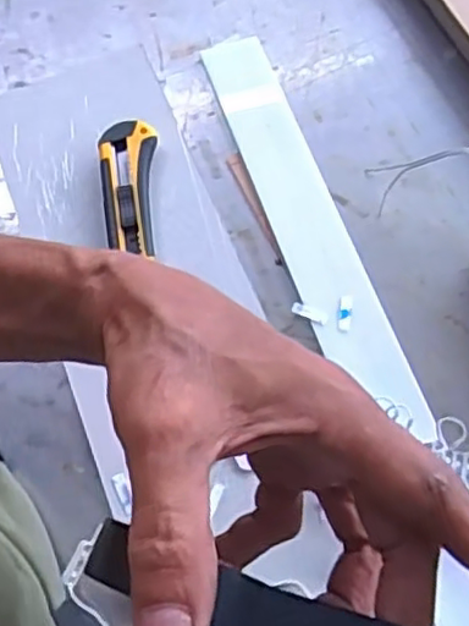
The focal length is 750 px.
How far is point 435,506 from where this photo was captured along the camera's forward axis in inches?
9.16

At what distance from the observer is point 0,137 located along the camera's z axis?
1.912 ft

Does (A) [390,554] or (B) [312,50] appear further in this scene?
(B) [312,50]

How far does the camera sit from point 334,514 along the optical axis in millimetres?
280

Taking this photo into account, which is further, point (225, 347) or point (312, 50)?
point (312, 50)

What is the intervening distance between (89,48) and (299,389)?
45.8cm

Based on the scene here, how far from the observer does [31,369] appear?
52.8 centimetres

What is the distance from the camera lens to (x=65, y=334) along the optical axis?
11.03 inches

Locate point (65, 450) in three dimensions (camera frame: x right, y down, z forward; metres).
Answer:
(-0.110, 0.088, 0.507)

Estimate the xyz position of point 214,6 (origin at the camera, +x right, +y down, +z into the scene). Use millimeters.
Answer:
(-17, -257, 608)

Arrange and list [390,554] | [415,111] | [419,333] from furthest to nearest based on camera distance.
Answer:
[415,111], [419,333], [390,554]

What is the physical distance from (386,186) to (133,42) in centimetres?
23.9

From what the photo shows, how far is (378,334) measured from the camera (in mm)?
500

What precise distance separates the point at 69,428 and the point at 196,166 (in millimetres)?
211

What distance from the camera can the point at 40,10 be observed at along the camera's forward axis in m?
0.610

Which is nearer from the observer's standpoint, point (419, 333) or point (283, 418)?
point (283, 418)

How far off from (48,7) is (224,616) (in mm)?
532

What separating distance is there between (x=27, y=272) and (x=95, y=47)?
0.386 metres

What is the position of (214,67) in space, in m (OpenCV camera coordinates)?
(-0.017, -0.199, 0.594)

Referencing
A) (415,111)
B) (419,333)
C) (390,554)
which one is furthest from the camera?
(415,111)

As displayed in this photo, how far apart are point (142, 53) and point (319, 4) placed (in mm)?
153

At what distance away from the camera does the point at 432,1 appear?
588 millimetres

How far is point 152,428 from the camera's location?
0.740 feet
